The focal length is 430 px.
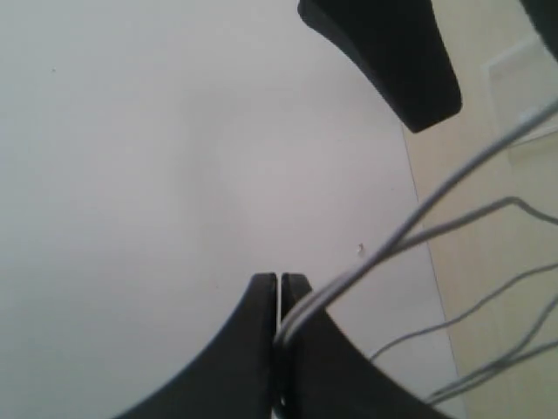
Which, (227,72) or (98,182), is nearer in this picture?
(98,182)

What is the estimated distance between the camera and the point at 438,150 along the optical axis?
66.1 centimetres

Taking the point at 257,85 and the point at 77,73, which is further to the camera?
the point at 257,85

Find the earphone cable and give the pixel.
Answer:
(318, 299)

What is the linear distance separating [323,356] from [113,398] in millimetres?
549

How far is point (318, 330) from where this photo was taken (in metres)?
0.086

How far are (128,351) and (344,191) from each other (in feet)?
1.245

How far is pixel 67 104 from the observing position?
1.885ft

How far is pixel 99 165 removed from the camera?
57.3 cm

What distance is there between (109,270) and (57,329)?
8.9cm

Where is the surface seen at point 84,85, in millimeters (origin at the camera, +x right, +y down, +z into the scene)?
(-261, -141, 585)

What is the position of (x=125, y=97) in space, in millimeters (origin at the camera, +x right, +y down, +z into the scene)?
(-211, -129, 598)

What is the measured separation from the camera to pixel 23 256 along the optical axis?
0.530 m

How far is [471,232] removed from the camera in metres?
0.616

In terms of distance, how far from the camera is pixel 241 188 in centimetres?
62.6

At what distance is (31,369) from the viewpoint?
0.512 m

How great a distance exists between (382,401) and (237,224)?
0.557m
